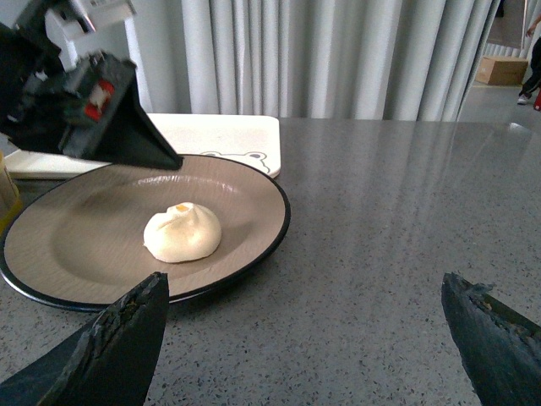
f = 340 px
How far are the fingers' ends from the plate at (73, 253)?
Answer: 0.233 m
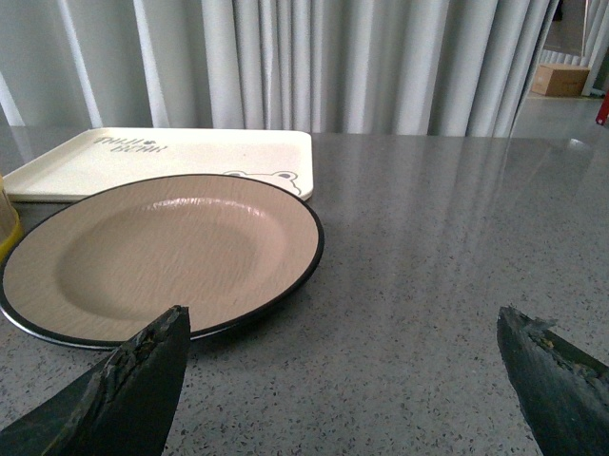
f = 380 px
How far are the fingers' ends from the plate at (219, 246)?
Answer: 0.242 m
